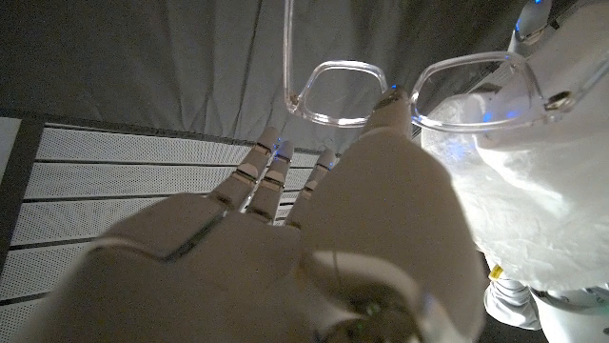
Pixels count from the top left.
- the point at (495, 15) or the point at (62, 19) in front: The point at (62, 19).
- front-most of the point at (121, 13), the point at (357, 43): The point at (121, 13).
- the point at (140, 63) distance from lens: 49.0cm.
